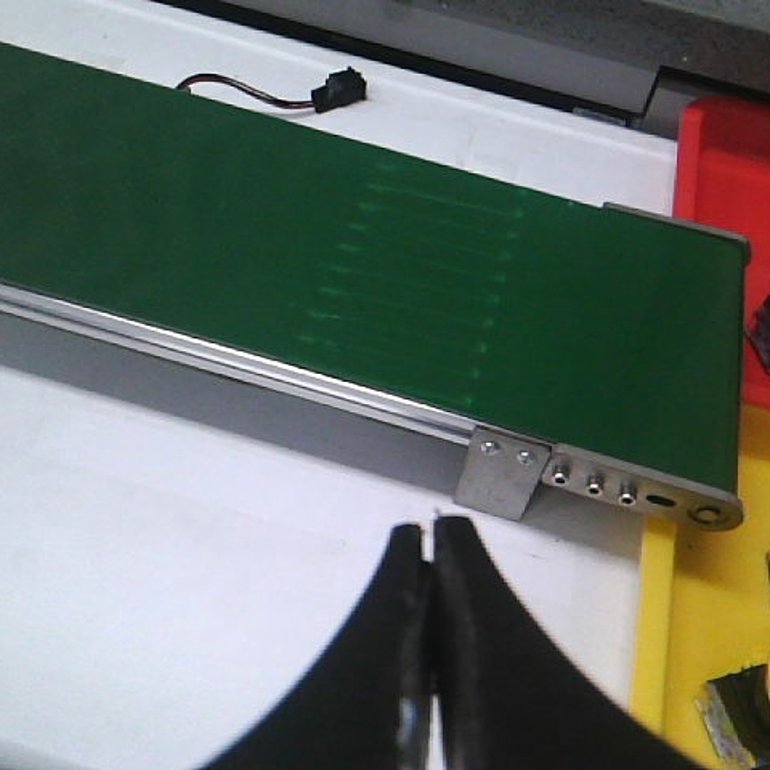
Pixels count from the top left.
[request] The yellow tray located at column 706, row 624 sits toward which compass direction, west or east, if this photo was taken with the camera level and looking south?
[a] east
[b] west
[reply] b
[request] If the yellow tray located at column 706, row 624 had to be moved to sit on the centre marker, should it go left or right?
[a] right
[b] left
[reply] b
